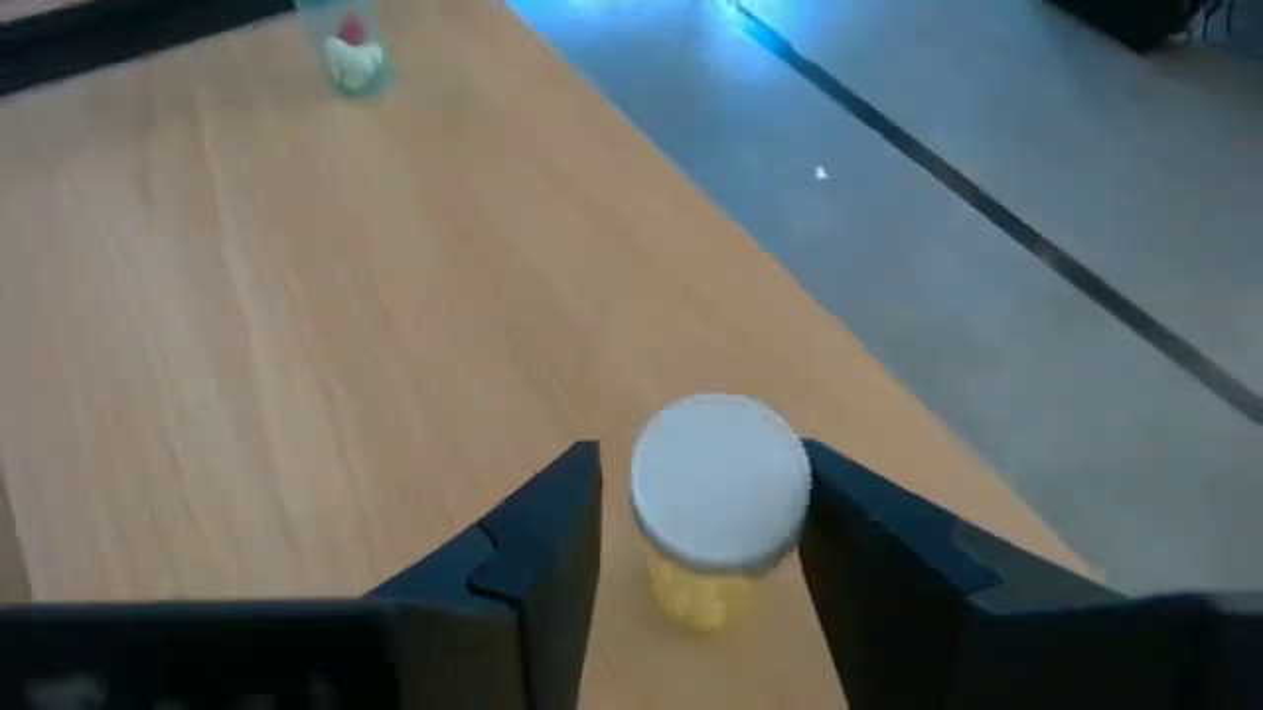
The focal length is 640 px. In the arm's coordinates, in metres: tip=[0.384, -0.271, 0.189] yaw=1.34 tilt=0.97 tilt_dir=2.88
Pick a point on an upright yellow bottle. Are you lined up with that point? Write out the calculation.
Upright yellow bottle: at (715, 511)
Spot straight below the gripper: (683, 550)
Error right in the picture ≈ -0.002 m
Error up in the picture ≈ -0.015 m (measured parallel to the ground, though from here the point appears above the landing spot)
Picture right, in the arm's axes = (cos(yaw), sin(yaw)) = (cos(1.34), sin(1.34)) = (0.229, 0.973)
Picture up, in the arm's axes = (-sin(yaw), cos(yaw)) = (-0.973, 0.229)
Move = error right × picture right + error up × picture up = -0.002 × (0.229, 0.973) + (-0.015) × (-0.973, 0.229) = (0.014, -0.005) m
Goal = tip + move = (0.384, -0.271) + (0.014, -0.005) = (0.398, -0.276) m
Length of the move = √(0.014² + (-0.005)²) = 0.015 m
Lined up (within 0.02 m)? 0.015 < 0.02, so yes
